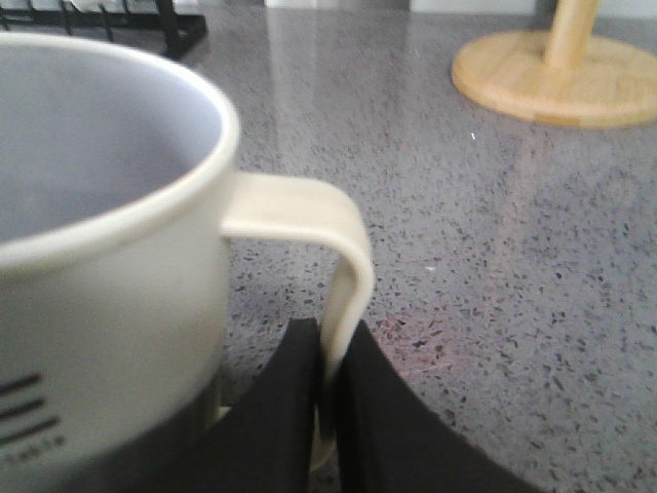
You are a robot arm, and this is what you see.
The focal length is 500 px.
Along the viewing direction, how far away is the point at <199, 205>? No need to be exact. 7 cm
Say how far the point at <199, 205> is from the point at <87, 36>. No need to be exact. 38 cm
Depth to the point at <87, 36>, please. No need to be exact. 38 cm
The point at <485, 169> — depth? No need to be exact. 24 cm
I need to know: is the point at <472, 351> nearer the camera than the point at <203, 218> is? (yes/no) no
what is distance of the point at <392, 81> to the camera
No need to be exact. 32 cm
